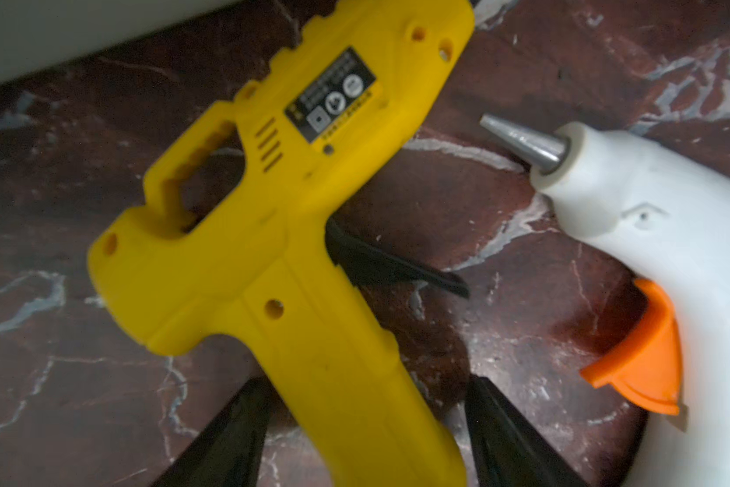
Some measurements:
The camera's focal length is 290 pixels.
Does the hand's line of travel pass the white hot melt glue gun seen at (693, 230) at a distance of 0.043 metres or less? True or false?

False

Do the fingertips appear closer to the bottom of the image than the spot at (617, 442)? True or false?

False.

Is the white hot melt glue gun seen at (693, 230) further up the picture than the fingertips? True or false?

True.

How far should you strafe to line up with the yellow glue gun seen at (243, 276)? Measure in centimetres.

It's 2.8 centimetres to the left.

